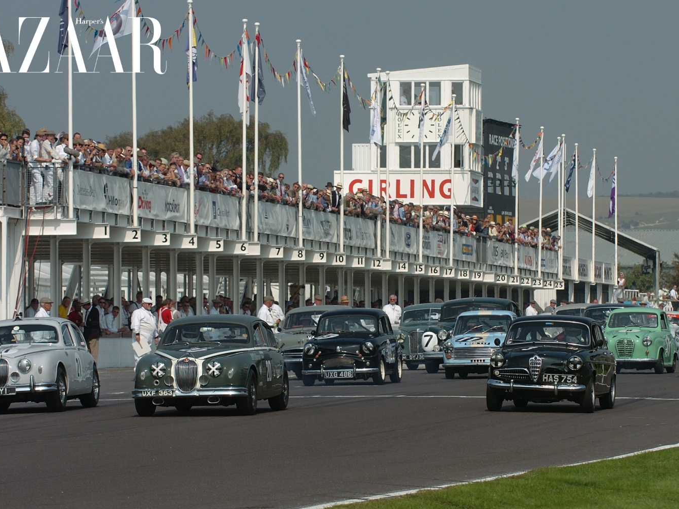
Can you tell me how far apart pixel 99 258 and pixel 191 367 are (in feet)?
84.8

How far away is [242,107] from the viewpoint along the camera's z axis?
39620 mm

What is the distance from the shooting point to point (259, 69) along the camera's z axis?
39889 millimetres

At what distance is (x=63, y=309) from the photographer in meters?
31.9

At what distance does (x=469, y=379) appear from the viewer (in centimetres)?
2987

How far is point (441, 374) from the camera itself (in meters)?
33.7

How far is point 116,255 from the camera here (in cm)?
3576

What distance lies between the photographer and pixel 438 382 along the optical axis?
29187mm

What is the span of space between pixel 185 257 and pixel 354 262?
6.62 meters

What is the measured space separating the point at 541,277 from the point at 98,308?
38.6 meters

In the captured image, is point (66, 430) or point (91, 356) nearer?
point (66, 430)

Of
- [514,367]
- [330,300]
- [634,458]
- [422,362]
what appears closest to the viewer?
[634,458]

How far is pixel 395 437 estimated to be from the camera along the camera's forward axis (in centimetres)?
1603

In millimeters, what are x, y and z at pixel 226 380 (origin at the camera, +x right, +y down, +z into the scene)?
(-1665, 1857, 19127)

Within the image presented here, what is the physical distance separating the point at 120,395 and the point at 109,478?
13.2 metres

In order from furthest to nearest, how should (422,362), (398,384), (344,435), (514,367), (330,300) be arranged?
(330,300) → (422,362) → (398,384) → (514,367) → (344,435)

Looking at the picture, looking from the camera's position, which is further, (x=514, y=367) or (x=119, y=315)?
(x=119, y=315)

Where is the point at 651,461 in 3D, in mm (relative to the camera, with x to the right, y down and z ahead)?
(3090, 2053, 12768)

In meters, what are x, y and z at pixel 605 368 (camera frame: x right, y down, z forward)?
(4.23, 1.81, 20.48)

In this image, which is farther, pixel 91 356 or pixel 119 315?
pixel 119 315

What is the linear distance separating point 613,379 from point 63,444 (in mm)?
9417

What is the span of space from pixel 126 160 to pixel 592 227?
49895 mm

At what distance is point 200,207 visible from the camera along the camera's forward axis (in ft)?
121
